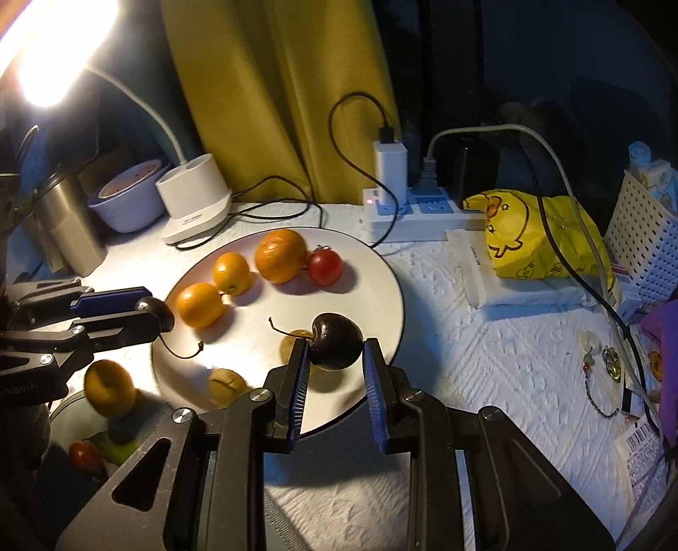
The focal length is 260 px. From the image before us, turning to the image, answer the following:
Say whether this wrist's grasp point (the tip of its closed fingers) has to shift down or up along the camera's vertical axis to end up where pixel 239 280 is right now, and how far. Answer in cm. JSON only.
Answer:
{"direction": "up", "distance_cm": 3.4}

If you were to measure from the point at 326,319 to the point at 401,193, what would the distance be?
0.170 metres

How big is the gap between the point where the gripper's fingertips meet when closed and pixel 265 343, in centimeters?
6.7

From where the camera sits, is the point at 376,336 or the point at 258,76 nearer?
the point at 376,336

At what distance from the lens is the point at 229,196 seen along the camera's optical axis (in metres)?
0.322

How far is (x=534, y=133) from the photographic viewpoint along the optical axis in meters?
0.112

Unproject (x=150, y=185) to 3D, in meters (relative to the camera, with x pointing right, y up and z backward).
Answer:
(-0.259, 0.129, -0.282)

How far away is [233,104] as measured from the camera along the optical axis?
237 millimetres

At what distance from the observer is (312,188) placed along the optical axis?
1.067ft

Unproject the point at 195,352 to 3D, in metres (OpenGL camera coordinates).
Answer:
(-0.104, -0.056, -0.169)

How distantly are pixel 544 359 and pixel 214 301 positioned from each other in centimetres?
24.6

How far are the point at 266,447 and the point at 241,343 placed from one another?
0.120 meters

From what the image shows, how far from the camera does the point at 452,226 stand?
0.231 meters

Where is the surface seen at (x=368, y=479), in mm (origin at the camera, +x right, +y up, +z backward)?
(17, -107, -107)

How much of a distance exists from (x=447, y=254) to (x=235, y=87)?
0.285m

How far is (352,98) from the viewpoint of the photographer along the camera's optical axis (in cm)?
21.1

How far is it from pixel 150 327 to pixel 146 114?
12.12 inches

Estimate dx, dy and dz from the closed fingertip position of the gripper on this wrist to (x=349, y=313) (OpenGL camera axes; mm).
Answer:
(9, 11, -55)

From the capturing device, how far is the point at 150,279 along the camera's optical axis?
245 millimetres

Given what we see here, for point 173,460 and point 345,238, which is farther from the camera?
point 345,238

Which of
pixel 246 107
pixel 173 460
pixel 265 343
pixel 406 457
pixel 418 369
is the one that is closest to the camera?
pixel 173 460

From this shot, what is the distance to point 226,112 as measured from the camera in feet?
0.813

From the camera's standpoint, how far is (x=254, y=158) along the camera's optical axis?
0.990 feet

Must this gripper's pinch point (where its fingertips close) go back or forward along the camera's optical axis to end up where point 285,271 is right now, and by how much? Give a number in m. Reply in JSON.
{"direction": "forward", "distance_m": 0.065}

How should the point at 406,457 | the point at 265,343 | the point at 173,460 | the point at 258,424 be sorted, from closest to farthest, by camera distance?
the point at 173,460
the point at 258,424
the point at 406,457
the point at 265,343

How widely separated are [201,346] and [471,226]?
0.857 ft
